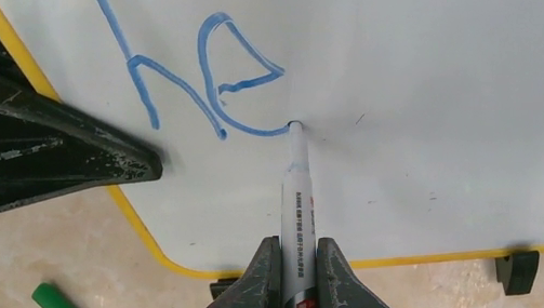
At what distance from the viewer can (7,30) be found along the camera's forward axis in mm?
160

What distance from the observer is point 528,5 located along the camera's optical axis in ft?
0.457

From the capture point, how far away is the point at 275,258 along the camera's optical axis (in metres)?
0.113

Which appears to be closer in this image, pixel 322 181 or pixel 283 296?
pixel 283 296

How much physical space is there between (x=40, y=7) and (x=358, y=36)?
9.9cm

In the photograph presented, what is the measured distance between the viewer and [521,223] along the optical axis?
208 mm

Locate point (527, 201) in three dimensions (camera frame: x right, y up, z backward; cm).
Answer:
(11.4, -2.1, -19.8)

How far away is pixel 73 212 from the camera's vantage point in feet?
0.969

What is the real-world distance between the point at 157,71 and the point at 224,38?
1.10 inches

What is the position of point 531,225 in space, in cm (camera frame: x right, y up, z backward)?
(12.3, -3.4, -20.8)

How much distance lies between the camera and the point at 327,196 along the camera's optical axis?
8.06 inches

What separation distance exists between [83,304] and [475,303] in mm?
232

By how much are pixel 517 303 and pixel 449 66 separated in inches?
6.34

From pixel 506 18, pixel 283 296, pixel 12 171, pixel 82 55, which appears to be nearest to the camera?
pixel 283 296

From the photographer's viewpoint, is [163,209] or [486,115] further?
[163,209]

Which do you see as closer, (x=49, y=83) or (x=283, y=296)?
(x=283, y=296)

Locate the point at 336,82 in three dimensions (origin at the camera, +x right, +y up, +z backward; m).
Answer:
(0.023, 0.025, -0.164)

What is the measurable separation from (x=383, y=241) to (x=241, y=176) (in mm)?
79

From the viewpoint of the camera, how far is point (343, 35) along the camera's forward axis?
151 mm

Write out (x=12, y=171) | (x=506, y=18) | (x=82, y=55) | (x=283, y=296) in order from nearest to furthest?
(x=283, y=296)
(x=506, y=18)
(x=82, y=55)
(x=12, y=171)

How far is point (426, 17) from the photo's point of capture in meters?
0.145

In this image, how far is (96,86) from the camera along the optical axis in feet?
0.567

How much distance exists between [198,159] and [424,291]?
5.91 inches
